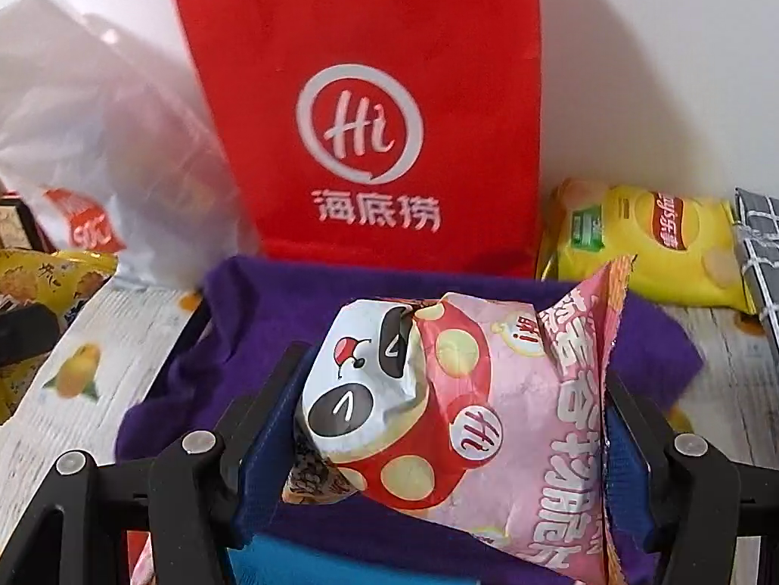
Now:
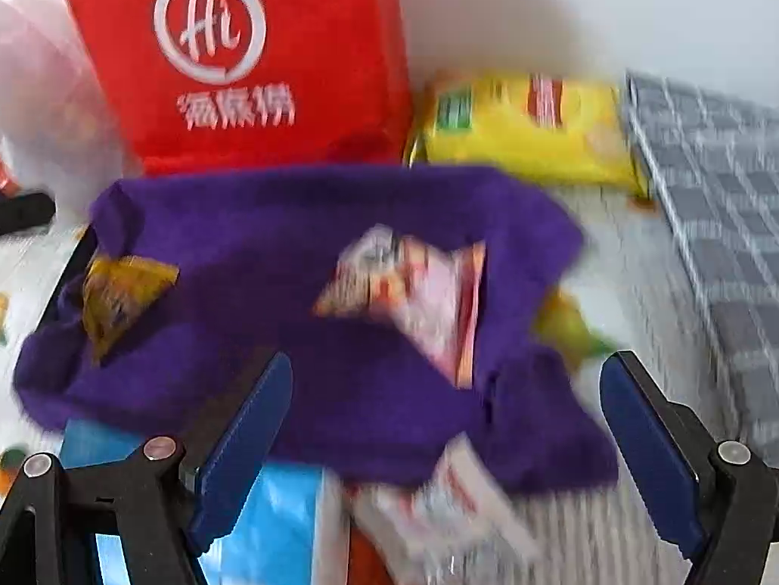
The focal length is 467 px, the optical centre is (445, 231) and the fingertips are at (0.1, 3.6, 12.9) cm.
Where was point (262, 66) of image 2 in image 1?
[413, 175]
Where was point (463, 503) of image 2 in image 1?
out of view
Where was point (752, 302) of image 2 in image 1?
out of view
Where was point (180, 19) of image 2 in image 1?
[328, 115]
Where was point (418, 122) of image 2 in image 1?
[551, 237]
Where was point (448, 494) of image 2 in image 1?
out of view
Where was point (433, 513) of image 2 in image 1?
out of view
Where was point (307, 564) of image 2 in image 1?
out of view
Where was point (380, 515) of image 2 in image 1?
out of view
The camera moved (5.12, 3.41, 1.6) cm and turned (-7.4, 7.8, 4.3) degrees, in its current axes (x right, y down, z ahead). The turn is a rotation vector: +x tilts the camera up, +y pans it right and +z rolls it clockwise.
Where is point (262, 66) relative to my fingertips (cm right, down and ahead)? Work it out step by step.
In image 1: (413, 175)
Lens distortion: too large to triangulate
Estimated depth: about 26.8 cm
Right of the camera: about -11.6 cm
Down from the camera: about -10.5 cm
From the fingertips = (right, down, depth) - fingertips = (-11.6, -10.5, 26.8) - (0.1, 3.6, 12.9) = (-11.7, -14.1, 13.9) cm
If I closed now, would that point be between the fingertips? no
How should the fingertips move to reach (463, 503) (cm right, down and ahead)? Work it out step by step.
In image 1: out of view, so can't triangulate
Estimated depth: about 17.0 cm
Right of the camera: about 0.7 cm
Down from the camera: about 11.3 cm
From the fingertips = (right, down, depth) - fingertips = (0.7, 11.3, 17.0) - (0.1, 3.6, 12.9) = (0.6, 7.7, 4.1) cm
If I closed now, would that point be between the fingertips? no
